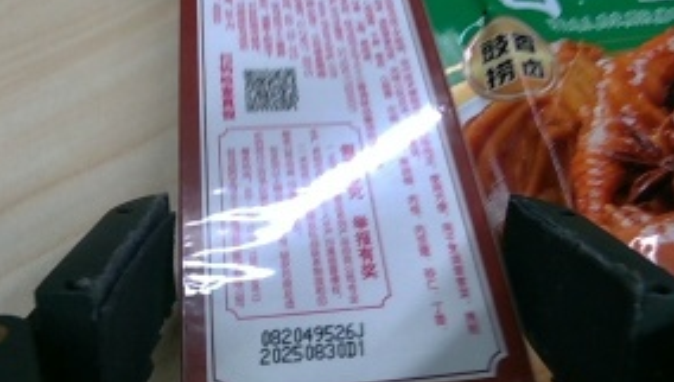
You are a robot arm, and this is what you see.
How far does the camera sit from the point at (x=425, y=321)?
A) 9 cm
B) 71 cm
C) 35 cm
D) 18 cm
A) 9 cm
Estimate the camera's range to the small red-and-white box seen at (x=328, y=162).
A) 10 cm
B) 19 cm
A) 10 cm
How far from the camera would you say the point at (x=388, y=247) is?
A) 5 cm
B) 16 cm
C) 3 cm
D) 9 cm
D) 9 cm
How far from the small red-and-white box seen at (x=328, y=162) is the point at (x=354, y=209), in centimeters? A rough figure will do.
1 cm
